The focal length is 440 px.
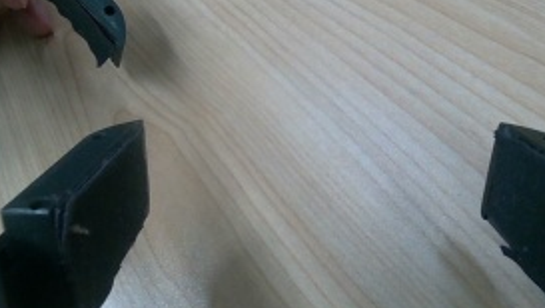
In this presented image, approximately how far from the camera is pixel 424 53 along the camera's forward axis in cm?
15.0

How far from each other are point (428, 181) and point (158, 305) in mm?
81

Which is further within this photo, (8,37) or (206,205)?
(8,37)

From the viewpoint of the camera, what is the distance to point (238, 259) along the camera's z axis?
0.395ft

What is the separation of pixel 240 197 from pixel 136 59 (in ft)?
0.254

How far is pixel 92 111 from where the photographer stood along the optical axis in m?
0.158

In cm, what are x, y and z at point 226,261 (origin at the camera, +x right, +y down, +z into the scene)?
(-1.3, 2.9, 12.1)

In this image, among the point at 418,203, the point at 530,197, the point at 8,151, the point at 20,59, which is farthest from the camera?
the point at 20,59

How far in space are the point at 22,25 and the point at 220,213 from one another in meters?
0.136

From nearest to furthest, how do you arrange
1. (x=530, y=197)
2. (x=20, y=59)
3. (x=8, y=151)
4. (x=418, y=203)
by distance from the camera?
(x=530, y=197) → (x=418, y=203) → (x=8, y=151) → (x=20, y=59)

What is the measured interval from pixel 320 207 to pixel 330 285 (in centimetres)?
2.2

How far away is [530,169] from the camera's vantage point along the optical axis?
0.080 metres

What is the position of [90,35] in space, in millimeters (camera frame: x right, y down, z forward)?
(-59, -38, 138)

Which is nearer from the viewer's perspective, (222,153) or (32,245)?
(32,245)

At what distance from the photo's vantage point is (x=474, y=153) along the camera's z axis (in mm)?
127

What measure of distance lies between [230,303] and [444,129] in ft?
0.263

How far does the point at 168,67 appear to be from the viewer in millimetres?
164

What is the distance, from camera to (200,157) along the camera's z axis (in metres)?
0.140

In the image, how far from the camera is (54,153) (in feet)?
0.491

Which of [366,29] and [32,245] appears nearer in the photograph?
[32,245]

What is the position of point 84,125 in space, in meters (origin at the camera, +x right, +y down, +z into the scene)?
(-0.067, -0.010, 0.154)

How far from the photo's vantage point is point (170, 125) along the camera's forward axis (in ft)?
0.489

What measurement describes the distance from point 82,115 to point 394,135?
0.360 ft
